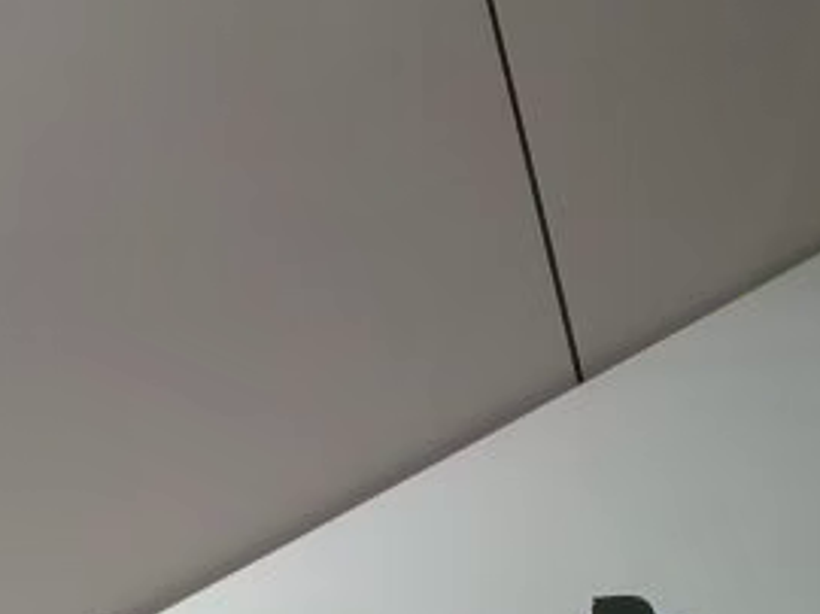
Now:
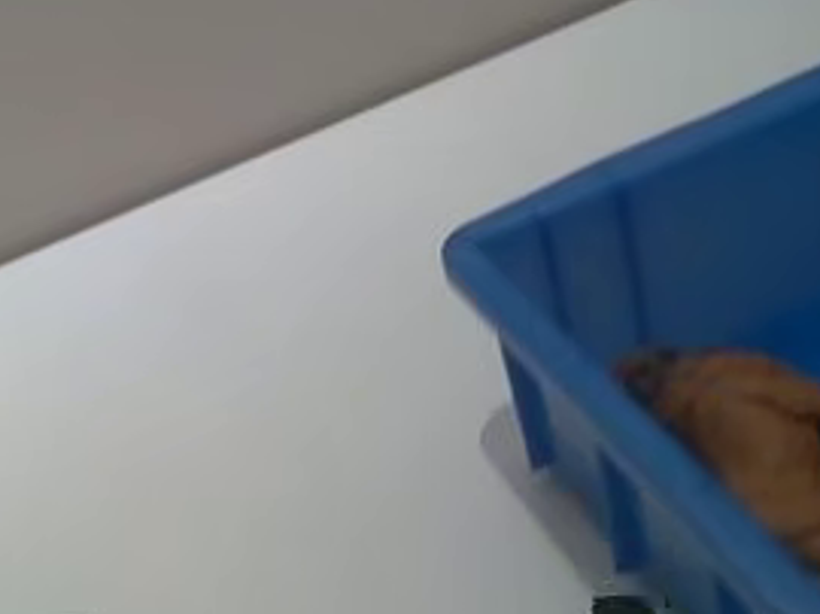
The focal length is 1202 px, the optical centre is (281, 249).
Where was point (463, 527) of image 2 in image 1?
out of view
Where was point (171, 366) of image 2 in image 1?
out of view
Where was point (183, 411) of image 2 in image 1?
out of view
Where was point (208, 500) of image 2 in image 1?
out of view
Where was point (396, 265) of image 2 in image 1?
out of view
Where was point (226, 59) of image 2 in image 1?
out of view
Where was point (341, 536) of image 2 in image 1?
out of view
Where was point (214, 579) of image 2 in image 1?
out of view
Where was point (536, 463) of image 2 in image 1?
out of view
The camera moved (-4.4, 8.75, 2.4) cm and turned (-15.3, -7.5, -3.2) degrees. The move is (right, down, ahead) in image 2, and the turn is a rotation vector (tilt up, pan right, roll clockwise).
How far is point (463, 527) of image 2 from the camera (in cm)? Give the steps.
In image 1: out of view, so can't triangulate
Depth ≈ 32.6 cm
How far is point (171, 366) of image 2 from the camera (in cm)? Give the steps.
In image 1: out of view, so can't triangulate
Depth ≈ 42.2 cm
